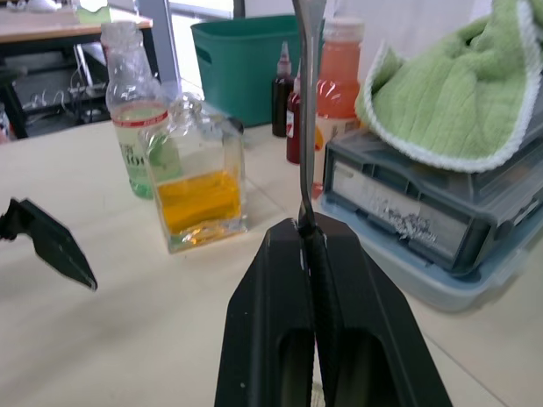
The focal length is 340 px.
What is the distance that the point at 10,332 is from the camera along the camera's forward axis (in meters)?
0.269

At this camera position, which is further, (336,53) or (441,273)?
(336,53)

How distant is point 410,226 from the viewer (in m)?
0.299

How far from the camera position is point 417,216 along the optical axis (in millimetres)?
289

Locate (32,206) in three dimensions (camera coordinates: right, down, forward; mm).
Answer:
(-156, 2, 220)

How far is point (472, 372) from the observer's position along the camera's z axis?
0.248m

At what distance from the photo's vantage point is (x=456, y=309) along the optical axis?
27.9 centimetres

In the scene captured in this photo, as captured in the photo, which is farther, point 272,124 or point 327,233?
point 272,124

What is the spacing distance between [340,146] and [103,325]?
0.264 metres

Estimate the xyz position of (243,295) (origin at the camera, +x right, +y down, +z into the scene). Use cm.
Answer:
(-0.6, 1.8, 6.9)

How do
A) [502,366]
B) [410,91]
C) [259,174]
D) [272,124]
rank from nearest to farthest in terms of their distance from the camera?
[502,366] < [410,91] < [259,174] < [272,124]

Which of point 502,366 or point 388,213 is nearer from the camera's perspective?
point 502,366

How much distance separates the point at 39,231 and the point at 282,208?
255mm

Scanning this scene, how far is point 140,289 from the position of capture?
30.8 cm

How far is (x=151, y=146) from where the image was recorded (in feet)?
0.975

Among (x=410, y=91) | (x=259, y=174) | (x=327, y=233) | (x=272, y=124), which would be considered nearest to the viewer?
(x=327, y=233)

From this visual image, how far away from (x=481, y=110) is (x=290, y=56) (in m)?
0.340

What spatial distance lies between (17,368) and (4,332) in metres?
0.041

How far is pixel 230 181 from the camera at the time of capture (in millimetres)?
329

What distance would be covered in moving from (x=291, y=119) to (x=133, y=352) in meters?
0.330

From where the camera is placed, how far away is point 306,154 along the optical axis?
8.8 centimetres

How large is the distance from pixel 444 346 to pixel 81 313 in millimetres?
295

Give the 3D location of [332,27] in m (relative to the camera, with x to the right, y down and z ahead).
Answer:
(0.060, -0.174, 0.338)
